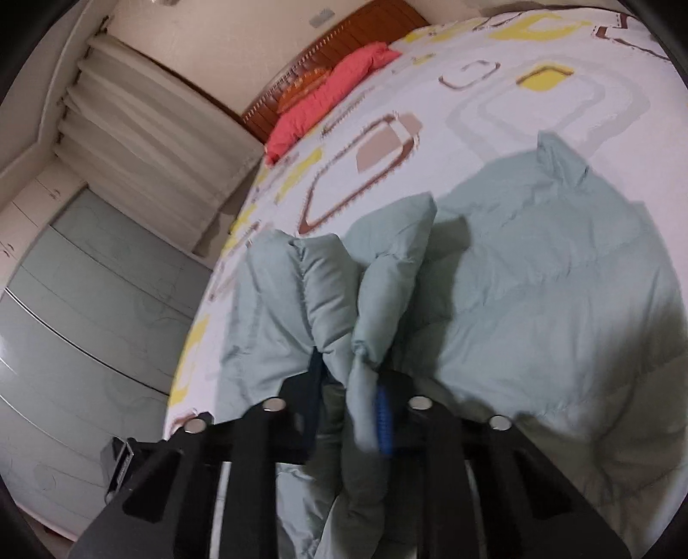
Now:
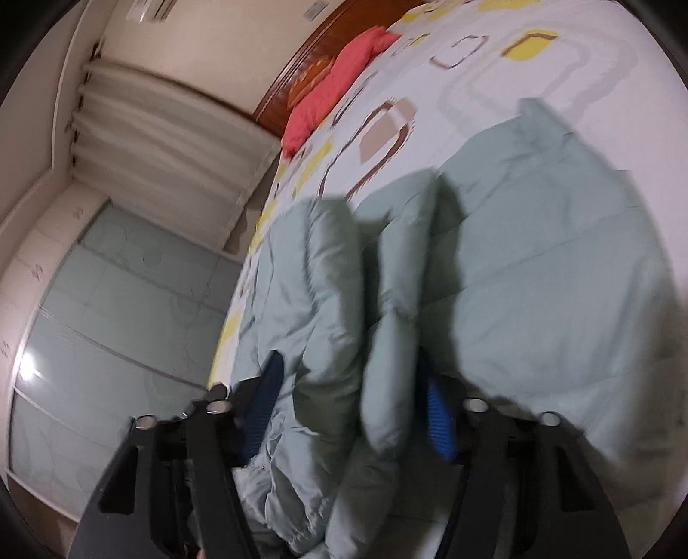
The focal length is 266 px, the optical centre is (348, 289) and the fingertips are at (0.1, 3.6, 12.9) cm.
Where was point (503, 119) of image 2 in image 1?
[521, 145]
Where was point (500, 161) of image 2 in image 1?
[521, 186]
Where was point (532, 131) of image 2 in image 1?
[550, 161]
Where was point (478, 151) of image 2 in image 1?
[496, 174]
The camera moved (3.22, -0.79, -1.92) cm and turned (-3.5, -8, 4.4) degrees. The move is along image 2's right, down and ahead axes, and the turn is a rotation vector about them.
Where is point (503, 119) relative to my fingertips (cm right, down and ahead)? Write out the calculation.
Match in image 1: (521, 145)
Lens distortion: too large to triangulate
Depth by eye ≈ 16.3 cm
Right of the camera ≈ 13.2 cm
Down from the camera ≈ -14.6 cm
From the fingertips = (right, down, depth) − fingertips = (13.2, -14.6, 16.3) − (0.1, 3.6, 12.9) = (13.1, -18.2, 3.4) cm
If I closed now, would that point be between the fingertips? no
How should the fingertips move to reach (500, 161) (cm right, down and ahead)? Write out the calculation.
Match in image 1: (521, 186)
Lens distortion: too large to triangulate
Depth by eye ≈ 13.6 cm
Right of the camera ≈ 9.8 cm
Down from the camera ≈ -8.2 cm
From the fingertips = (right, down, depth) − fingertips = (9.8, -8.2, 13.6) − (0.1, 3.6, 12.9) = (9.7, -11.8, 0.7) cm
If I closed now, would that point be between the fingertips? no
